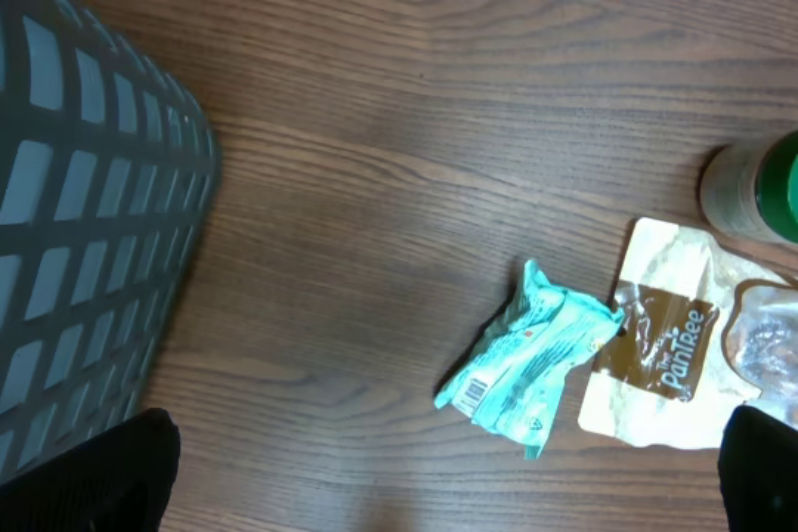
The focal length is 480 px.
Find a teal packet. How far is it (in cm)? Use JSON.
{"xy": [554, 327], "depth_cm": 30.8}
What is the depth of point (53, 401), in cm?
19.5
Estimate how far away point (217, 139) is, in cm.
31.1
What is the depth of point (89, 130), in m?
0.160
